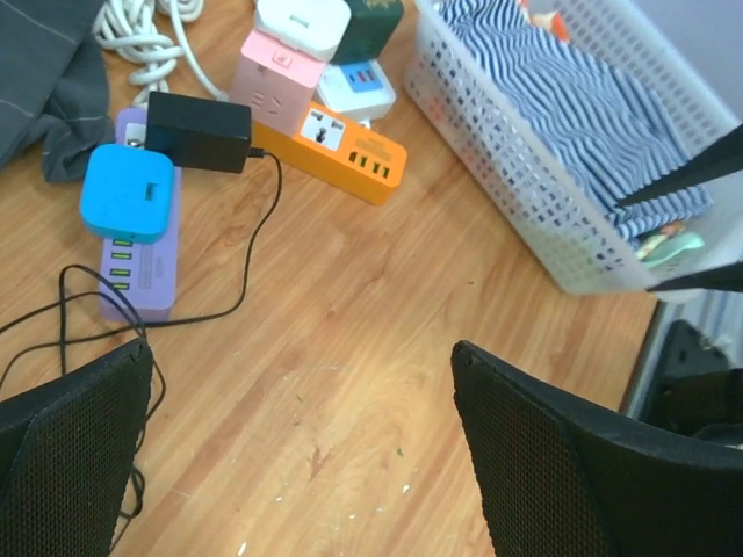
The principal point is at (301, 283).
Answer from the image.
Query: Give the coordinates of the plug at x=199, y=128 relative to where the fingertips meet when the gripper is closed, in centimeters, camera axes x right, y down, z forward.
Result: [-6.8, -12.3, 18.7]
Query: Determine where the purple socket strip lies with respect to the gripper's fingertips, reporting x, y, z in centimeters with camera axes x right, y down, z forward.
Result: [-10.9, -3.2, 18.6]
